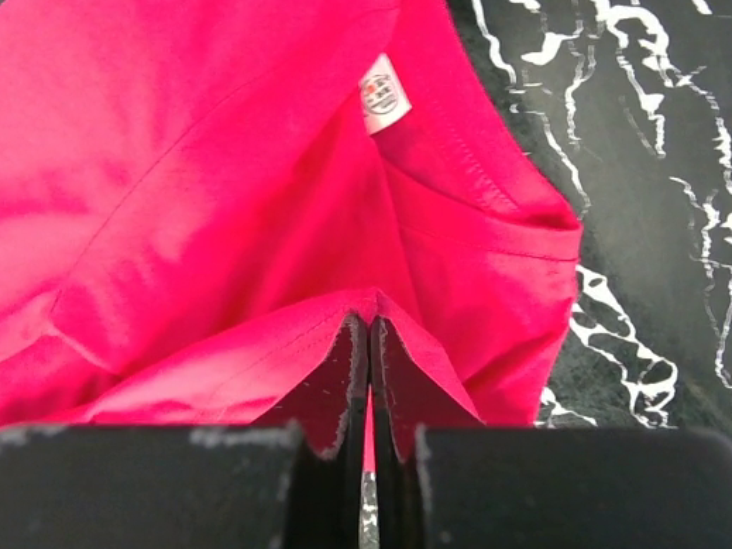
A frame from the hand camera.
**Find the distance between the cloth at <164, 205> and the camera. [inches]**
9.2 inches.

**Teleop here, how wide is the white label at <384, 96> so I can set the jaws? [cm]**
1.7 centimeters.

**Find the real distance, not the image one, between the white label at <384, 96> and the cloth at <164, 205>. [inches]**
4.0 inches.

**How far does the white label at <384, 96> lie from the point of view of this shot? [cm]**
22.0 centimeters.

